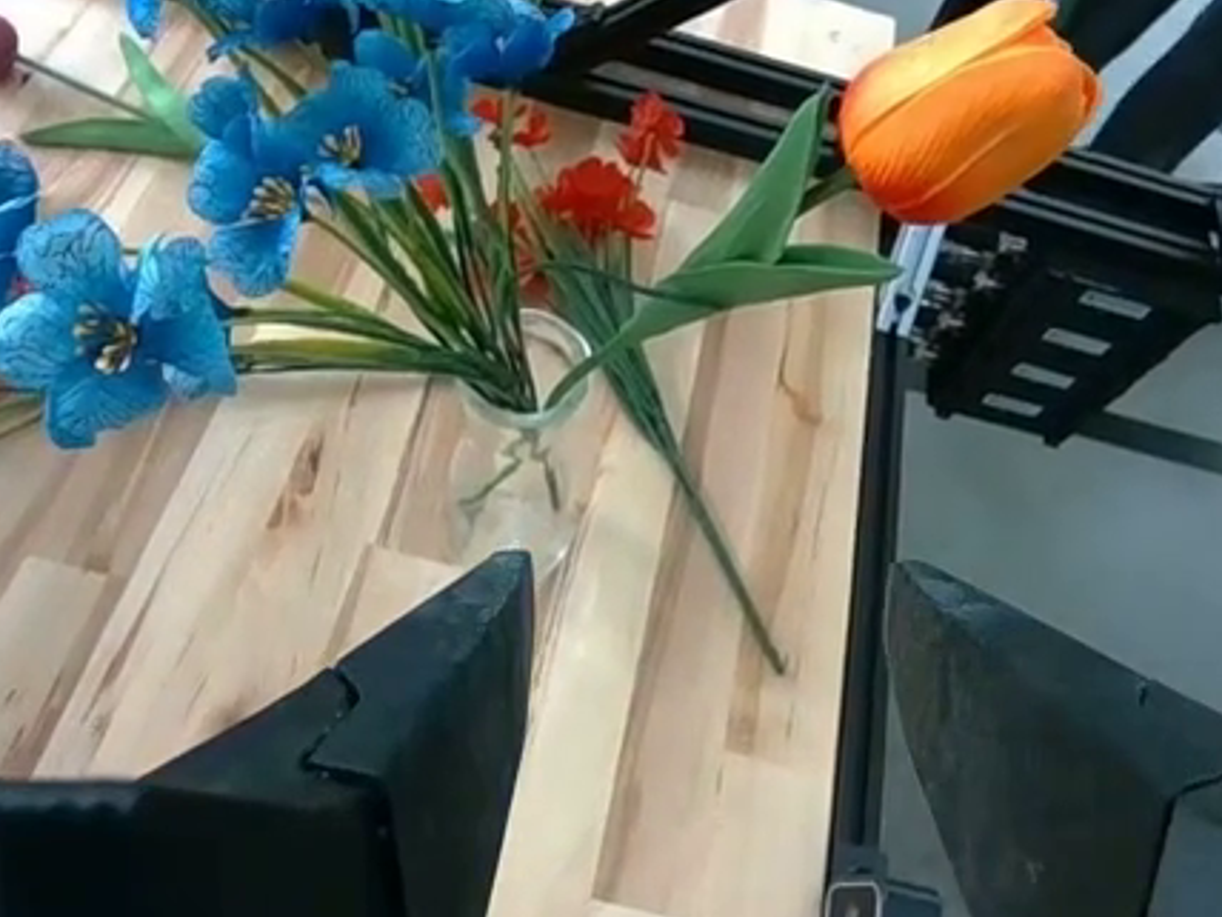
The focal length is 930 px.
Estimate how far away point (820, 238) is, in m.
0.554
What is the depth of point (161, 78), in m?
0.510
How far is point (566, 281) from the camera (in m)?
0.474
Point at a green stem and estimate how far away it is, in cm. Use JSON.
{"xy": [47, 69], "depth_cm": 50.4}
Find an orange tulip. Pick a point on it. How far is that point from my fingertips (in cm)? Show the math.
Where the fingertips would meet: pixel (725, 606), depth ≈ 11.0 cm
Orange tulip: pixel (966, 107), depth ≈ 16.6 cm
Ahead = object depth − fingertip depth = 16.6 − 11.0 = 5.6 cm
Right of the fingertips ≈ 4.9 cm
Down from the fingertips ≈ -8.0 cm
Straight-line distance = √(ahead² + right² + down²) = √(5.6² + 4.9² + (-8.0)²) = 10.9 cm
